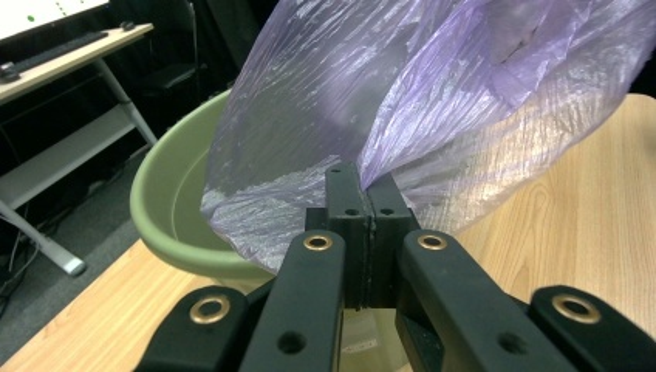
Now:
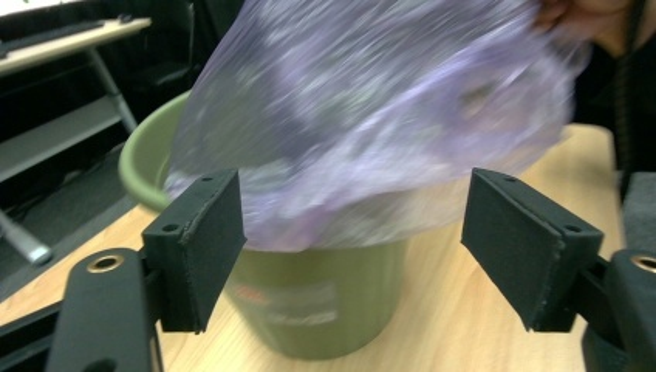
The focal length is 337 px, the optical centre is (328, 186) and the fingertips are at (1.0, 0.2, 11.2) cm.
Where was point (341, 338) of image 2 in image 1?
[384, 363]
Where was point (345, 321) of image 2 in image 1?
[385, 348]
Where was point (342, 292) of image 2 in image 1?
[379, 321]
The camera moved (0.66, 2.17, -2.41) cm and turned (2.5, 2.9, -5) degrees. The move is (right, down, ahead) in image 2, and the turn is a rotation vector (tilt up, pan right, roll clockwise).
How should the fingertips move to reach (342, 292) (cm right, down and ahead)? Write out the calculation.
In image 1: (379, 321)
Lens distortion: small
Without the rotation = (379, 321) rotated by (-2.5, -2.9, 5) degrees = (350, 341)
Parallax in y = 341 - 292 = 49 px
Pixels from centre = 341 - 186 = 155 px
Depth = (focal length · move down - pixels from centre · move ahead) / parallax = (337 · 2.17 - 155 · (-2.41)) / 49 = (731.29 - (-373.55)) / 49 = 1104.84 / 49 = 22.5 cm
Right of the camera = (x - centre x) · depth / focal length = (342 - 328) · 22.5 / 337 = 0.9 cm
Down from the camera = (y - centre y) · depth / focal length = (292 - 186) · 22.5 / 337 = 7.1 cm
From the fingertips = (right, down, depth) - fingertips = (0.9, 7.1, 22.5) - (1.0, 0.2, 11.2) = (-0.1, 6.9, 11.3) cm
Would the fingertips close on that exact spot? no
